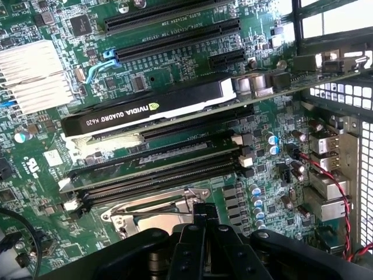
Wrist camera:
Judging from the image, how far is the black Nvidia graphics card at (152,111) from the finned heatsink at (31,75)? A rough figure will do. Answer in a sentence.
Measured in 3D, the distance from the black Nvidia graphics card at (152,111) to the finned heatsink at (31,75) is 109 mm.

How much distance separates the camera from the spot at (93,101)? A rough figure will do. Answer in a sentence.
The distance from the camera to the spot at (93,101) is 178 mm.

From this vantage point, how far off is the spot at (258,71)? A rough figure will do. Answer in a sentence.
Measured from the camera, the spot at (258,71) is 142 mm away.

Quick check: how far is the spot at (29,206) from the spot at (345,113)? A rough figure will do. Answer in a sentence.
The Euclidean distance from the spot at (29,206) to the spot at (345,113) measures 261 mm.

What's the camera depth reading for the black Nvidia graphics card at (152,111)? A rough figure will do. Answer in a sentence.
Measured from the camera, the black Nvidia graphics card at (152,111) is 112 mm away.

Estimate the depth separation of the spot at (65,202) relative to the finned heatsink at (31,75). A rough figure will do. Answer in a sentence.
Compared with the finned heatsink at (31,75), the spot at (65,202) is farther from the lens by 46 mm.

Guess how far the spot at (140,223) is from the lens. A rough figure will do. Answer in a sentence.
The spot at (140,223) has a depth from the camera of 210 mm.

